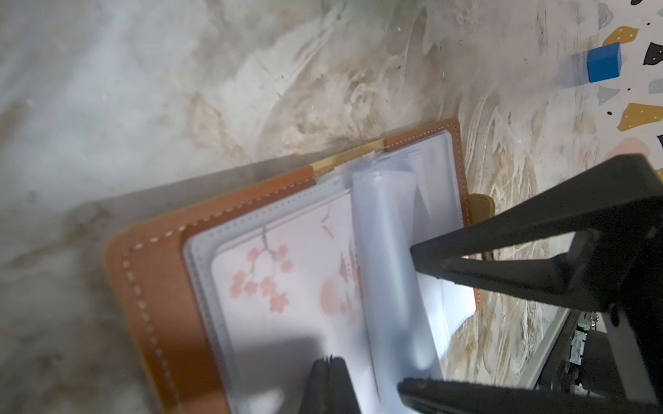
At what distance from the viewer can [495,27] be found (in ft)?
0.67

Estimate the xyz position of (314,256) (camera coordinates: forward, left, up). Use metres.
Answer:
(0.099, 0.006, -0.015)

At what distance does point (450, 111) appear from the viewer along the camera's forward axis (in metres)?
0.17

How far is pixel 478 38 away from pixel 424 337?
17.1 centimetres

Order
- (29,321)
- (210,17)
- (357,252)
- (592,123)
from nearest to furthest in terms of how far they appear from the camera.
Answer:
(29,321) → (210,17) → (357,252) → (592,123)

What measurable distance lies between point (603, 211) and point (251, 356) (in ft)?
0.37

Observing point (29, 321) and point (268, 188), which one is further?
point (268, 188)

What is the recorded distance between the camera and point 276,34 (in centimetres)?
9.5

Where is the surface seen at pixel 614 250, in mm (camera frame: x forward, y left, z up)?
(105, -96, -14)

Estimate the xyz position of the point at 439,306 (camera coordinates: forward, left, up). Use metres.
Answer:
(0.147, -0.052, -0.045)

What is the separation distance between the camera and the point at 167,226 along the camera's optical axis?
70mm

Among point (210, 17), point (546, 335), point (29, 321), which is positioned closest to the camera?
point (29, 321)

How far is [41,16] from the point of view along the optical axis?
60 mm

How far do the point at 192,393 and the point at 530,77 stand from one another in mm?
304

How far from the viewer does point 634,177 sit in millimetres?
94

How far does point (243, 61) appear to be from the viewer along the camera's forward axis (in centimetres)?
8.8

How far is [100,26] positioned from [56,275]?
0.05m

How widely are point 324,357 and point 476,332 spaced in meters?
0.14

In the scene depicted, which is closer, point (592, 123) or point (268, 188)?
point (268, 188)

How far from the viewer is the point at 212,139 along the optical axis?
0.08 metres

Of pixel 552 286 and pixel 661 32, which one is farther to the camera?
pixel 661 32

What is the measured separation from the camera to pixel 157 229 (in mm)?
69

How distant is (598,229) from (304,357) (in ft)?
0.34
